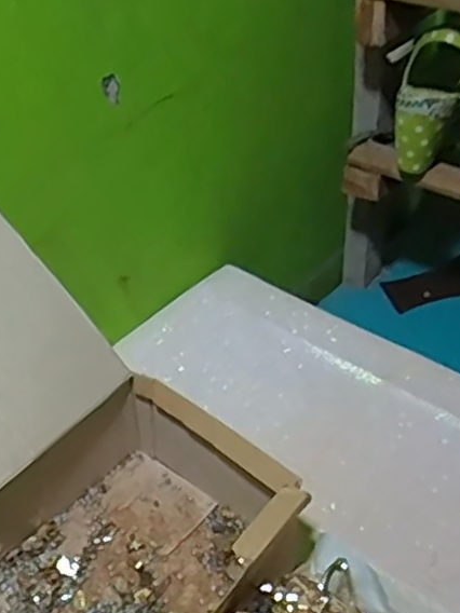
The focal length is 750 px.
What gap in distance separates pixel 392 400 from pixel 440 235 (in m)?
0.51

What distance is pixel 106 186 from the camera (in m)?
0.76

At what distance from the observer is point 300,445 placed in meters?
0.71

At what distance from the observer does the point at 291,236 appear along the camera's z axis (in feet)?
3.49

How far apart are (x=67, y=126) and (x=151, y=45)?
0.393 feet

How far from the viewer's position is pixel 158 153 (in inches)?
31.45

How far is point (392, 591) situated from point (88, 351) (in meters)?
0.33

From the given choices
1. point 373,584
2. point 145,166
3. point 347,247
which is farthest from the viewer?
point 347,247

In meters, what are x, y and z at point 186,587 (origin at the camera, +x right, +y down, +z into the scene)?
(-0.037, 0.235, 0.604)

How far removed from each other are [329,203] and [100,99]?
42.3 cm

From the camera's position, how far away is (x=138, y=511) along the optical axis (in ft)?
2.19

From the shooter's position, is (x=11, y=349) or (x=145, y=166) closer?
(x=11, y=349)

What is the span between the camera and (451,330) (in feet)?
3.43

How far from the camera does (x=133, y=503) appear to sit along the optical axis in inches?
26.58

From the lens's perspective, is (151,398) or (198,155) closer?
(151,398)

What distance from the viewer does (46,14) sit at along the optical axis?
645 millimetres

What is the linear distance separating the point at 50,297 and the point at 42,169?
123 millimetres

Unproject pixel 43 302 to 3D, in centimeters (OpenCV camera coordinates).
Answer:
(-15.7, -0.2, 63.5)

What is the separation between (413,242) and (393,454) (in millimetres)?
585

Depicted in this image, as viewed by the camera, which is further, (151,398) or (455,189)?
(455,189)

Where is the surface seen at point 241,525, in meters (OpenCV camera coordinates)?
(0.010, 0.193, 0.645)

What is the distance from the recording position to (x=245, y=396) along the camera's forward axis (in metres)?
0.75

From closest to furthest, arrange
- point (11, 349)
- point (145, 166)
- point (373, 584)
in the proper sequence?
1. point (373, 584)
2. point (11, 349)
3. point (145, 166)
